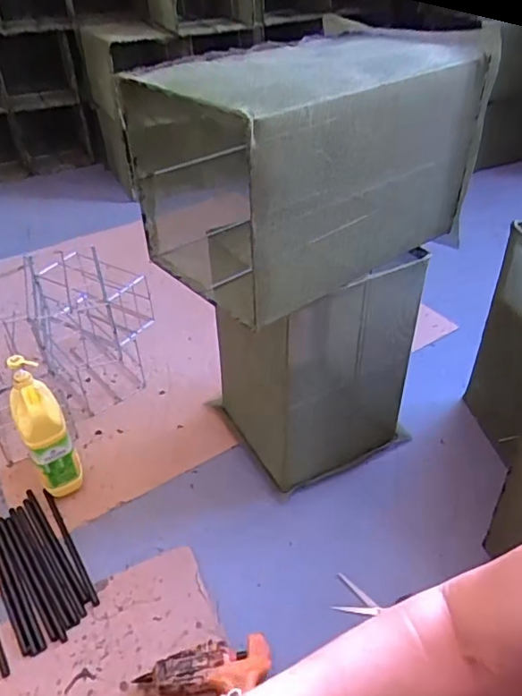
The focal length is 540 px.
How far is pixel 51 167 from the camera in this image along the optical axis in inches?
94.23

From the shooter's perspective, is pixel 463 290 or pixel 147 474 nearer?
pixel 147 474

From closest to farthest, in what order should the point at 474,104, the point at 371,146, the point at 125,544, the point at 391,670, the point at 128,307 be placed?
the point at 391,670, the point at 371,146, the point at 474,104, the point at 125,544, the point at 128,307

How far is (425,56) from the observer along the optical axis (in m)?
0.68

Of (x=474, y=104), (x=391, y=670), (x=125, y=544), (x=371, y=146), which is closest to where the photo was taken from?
(x=391, y=670)

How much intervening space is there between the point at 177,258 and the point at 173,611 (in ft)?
1.78

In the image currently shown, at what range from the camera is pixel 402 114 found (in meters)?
0.71

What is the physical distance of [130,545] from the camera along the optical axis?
0.92 meters

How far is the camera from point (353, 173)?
69.5 cm

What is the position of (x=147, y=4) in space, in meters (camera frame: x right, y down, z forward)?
(-0.386, -1.161, 1.842)

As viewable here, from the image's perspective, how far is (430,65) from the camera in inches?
26.77

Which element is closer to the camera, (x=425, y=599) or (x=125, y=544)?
(x=425, y=599)

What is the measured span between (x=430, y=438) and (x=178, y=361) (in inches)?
23.09

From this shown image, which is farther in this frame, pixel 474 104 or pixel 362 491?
pixel 362 491

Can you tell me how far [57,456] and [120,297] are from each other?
1.778 ft

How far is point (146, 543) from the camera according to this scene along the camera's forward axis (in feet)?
3.03

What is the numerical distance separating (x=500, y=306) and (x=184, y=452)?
0.67m

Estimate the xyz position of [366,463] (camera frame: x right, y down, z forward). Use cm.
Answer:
(20.2, 22.1, 104.0)

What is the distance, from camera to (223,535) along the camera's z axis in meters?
0.93

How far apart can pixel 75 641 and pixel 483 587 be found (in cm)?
66.5

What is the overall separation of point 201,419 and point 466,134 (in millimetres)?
716

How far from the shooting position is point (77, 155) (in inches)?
90.85

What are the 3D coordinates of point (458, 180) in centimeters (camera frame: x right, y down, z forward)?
(31.7, -26.8, 87.1)
